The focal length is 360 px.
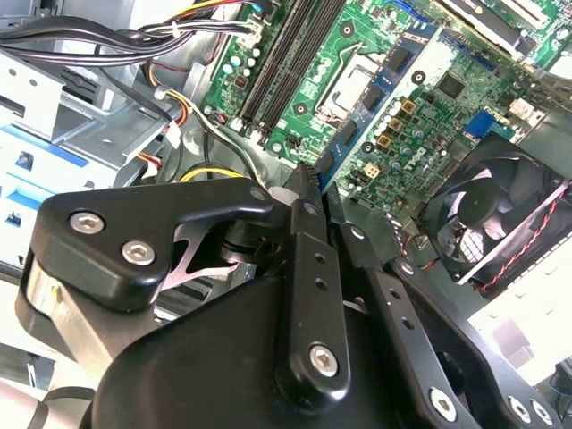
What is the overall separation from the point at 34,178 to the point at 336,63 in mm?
239

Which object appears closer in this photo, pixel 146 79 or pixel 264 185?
pixel 146 79

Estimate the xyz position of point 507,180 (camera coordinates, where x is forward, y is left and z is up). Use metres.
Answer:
(0.247, -0.157, 0.022)

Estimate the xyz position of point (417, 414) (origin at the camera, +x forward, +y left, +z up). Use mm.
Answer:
(64, -24, -37)

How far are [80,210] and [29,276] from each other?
0.019 meters

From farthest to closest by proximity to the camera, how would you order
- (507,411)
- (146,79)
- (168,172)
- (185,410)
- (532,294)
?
(168,172), (146,79), (532,294), (507,411), (185,410)

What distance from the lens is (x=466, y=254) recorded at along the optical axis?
250 millimetres

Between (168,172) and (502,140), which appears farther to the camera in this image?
(168,172)

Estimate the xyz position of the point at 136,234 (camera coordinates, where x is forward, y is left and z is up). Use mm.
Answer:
(80, 34, -5)

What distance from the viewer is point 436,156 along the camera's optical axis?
343mm

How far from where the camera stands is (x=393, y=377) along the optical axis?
0.073m

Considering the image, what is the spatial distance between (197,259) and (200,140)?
259 millimetres

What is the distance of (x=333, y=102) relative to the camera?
31.3cm

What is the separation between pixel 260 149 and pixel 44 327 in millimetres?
287

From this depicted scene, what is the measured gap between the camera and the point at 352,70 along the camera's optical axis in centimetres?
30.0

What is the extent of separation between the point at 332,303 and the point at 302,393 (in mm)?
24

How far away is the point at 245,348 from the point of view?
0.069m

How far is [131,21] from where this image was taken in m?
0.305

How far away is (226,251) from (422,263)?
249 millimetres

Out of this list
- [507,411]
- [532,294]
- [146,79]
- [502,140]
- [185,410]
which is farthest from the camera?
[146,79]

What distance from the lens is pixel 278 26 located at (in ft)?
0.947

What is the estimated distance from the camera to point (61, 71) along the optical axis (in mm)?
311

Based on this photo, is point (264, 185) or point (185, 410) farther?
point (264, 185)
